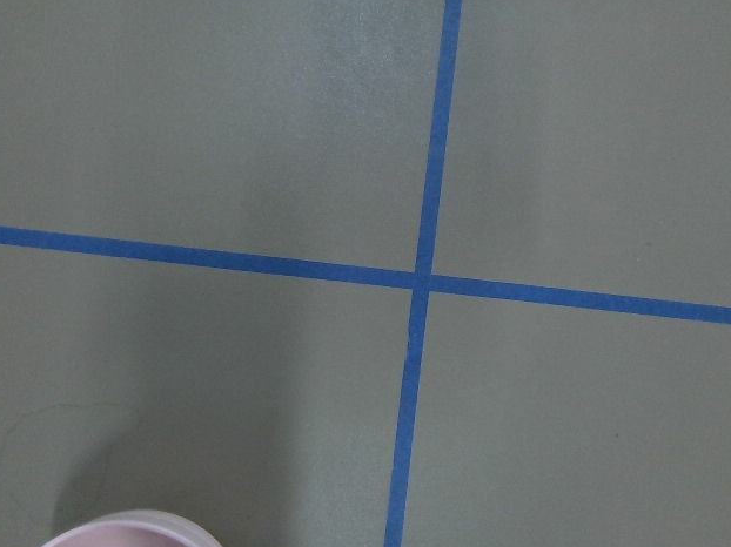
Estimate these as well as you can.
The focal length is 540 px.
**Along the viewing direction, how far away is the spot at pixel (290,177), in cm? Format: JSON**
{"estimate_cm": 31.6}

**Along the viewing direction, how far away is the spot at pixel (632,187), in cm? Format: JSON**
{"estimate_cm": 32.4}

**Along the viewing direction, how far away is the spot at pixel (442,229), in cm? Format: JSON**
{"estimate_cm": 31.9}

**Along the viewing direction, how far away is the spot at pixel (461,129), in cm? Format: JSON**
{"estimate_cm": 32.0}

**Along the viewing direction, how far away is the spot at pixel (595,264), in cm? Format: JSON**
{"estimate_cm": 32.3}

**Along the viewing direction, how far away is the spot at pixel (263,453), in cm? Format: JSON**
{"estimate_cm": 31.5}

